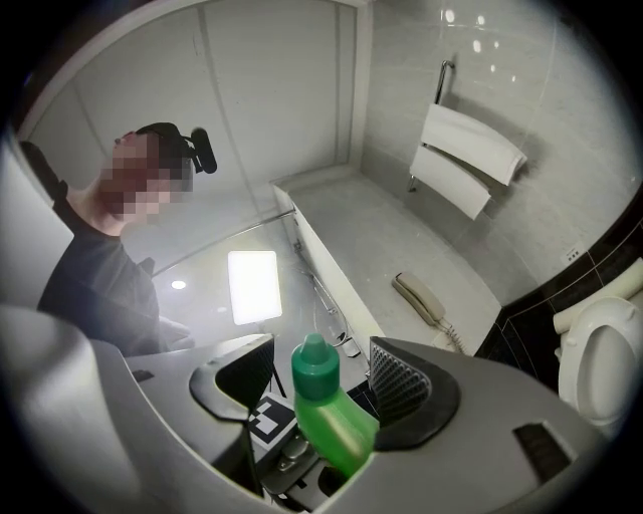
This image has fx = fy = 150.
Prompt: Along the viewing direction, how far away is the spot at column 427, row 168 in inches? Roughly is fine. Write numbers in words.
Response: twenty-one inches

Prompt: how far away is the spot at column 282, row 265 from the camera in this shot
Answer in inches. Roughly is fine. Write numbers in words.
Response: fifty-one inches

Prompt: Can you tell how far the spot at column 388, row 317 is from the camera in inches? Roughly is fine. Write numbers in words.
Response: nineteen inches

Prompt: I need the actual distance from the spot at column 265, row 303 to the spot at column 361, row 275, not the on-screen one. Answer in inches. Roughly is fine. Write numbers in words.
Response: twenty-three inches

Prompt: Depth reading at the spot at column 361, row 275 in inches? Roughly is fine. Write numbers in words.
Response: twenty-three inches

